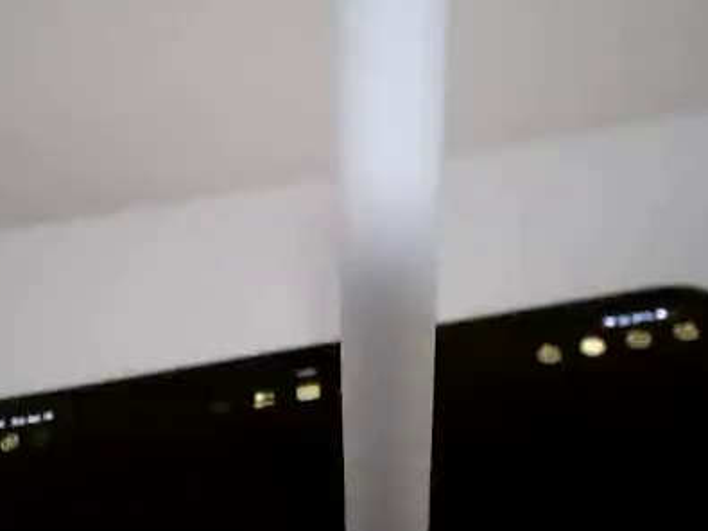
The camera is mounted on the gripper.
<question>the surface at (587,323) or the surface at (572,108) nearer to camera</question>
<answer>The surface at (587,323)</answer>
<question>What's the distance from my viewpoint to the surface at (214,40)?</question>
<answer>11.8 inches</answer>
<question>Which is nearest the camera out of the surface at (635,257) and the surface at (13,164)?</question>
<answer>The surface at (635,257)</answer>
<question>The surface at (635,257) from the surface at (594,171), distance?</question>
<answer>2.8 inches</answer>
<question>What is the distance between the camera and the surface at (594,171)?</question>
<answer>11.3 inches</answer>
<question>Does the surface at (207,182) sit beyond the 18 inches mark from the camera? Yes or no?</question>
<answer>No</answer>
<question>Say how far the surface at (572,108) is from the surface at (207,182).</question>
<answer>7.3 inches</answer>
